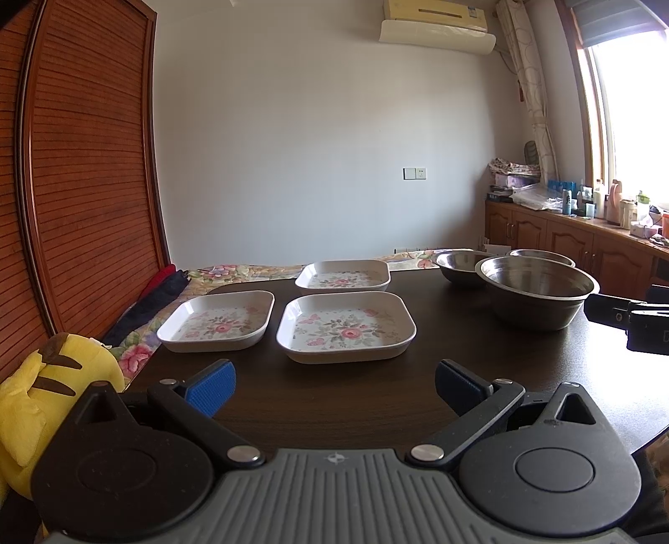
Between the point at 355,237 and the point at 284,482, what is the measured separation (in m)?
2.302

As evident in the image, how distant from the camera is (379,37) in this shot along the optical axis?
69.77 inches

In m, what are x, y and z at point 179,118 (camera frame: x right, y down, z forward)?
(-1.220, -1.317, 1.888)

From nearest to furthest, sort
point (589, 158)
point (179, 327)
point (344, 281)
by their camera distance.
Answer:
point (179, 327)
point (344, 281)
point (589, 158)

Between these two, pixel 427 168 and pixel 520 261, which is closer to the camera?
pixel 520 261

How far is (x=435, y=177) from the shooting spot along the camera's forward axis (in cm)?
218.0

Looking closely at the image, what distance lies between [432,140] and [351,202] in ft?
2.623

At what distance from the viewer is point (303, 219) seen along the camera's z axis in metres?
2.239

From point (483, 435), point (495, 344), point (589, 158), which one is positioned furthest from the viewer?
point (589, 158)

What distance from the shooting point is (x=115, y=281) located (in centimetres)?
89.9

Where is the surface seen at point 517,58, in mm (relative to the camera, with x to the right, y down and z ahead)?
(1350, -1747, 1551)

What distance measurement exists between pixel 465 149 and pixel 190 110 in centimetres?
214.5

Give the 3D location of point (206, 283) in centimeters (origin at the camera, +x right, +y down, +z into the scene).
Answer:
(-58.6, -3.1, 129.6)

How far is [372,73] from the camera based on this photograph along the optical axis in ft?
6.181

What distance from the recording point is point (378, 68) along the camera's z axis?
1873 mm

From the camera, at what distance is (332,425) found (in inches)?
9.10

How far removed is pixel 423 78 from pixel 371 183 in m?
0.963

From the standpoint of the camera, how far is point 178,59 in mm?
1703

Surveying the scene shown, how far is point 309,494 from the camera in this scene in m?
0.048

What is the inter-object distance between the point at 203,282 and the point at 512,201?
6.676 ft

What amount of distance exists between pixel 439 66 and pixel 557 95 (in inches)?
36.97

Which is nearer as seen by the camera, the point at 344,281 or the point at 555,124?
the point at 344,281
